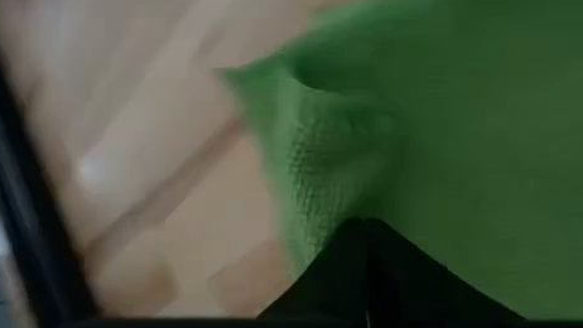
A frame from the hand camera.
how much to nudge the hand left or right for the green cloth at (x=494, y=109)
Use millimeters. Format: JSON Use signs: + is right.
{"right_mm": 37}

The green cloth — depth? Use millimeters. Format: JSON
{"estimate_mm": 118}

